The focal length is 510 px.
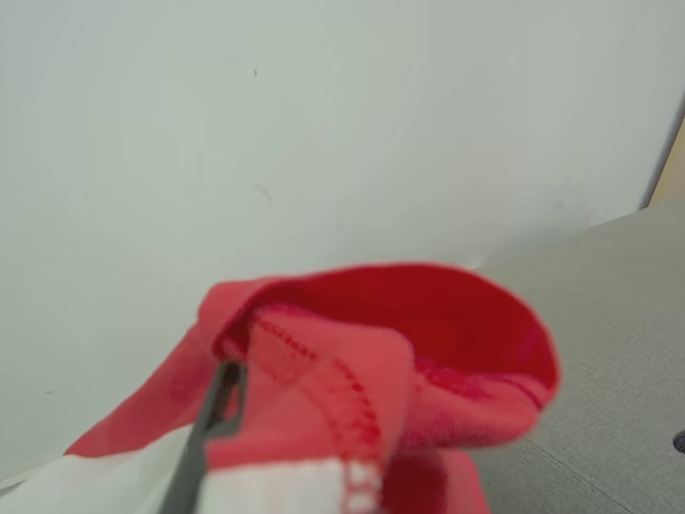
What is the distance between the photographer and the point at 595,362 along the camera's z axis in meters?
0.586

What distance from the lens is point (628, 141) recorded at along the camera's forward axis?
1.529m

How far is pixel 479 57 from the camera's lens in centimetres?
99.1

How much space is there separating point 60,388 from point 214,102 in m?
0.457

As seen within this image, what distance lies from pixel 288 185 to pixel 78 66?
0.347 m

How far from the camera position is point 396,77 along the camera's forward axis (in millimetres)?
874

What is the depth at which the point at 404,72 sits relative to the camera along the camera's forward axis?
2.896ft

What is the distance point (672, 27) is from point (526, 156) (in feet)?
1.903

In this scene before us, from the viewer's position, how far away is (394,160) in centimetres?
94.2

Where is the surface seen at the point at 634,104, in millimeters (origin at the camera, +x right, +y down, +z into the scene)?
(742, -386, 1469)

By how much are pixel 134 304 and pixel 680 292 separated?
2.429 feet

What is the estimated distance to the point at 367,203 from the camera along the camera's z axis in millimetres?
938

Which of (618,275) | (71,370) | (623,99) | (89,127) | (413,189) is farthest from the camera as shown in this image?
(623,99)

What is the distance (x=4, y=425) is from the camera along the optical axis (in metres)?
0.613

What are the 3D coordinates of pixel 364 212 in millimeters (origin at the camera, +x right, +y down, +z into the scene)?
(37, -79, 942)

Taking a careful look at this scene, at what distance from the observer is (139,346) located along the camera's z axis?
720mm

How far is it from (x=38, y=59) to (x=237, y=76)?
252 mm

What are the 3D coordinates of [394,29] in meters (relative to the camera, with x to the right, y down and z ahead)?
(0.076, -0.349, 0.837)

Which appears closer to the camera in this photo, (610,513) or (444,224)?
(610,513)

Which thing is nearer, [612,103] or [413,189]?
[413,189]

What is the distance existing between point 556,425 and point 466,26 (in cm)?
69.7

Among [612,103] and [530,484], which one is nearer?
[530,484]

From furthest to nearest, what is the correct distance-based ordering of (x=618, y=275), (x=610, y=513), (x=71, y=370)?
(x=618, y=275) → (x=71, y=370) → (x=610, y=513)
